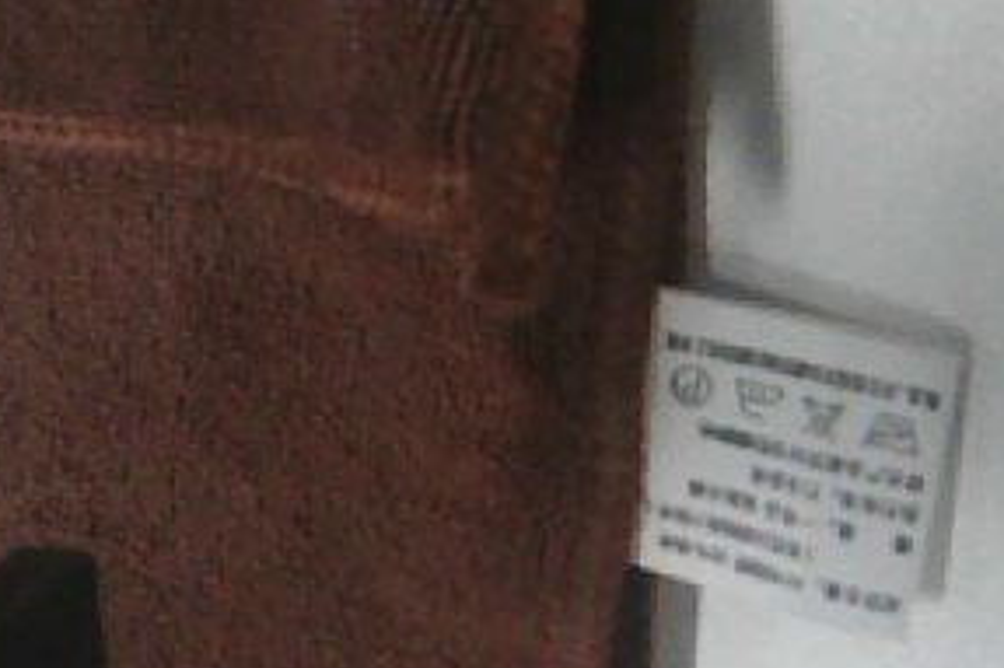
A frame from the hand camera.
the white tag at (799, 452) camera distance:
13.7 centimeters
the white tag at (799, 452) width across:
2.5 centimeters
